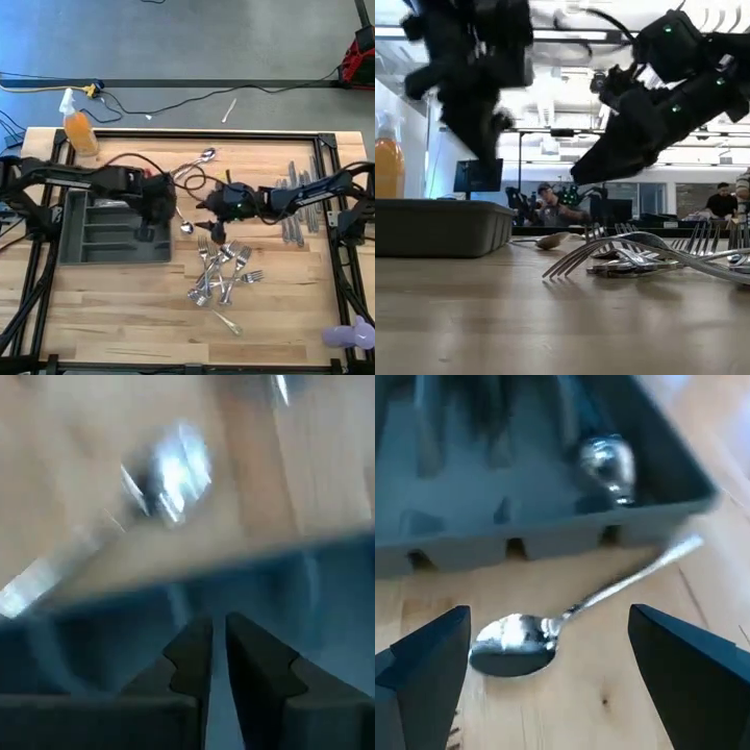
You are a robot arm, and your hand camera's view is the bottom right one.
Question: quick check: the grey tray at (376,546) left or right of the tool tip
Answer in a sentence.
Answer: With the gripper as reference, the grey tray at (376,546) sits to the left.

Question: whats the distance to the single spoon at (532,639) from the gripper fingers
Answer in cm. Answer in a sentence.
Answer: The distance from the fingertips to the single spoon at (532,639) is 7.3 centimetres.

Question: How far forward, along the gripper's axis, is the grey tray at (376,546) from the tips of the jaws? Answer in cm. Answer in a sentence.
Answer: In the pointing direction, the distance still to close between the jaws and the grey tray at (376,546) is 7.5 centimetres.

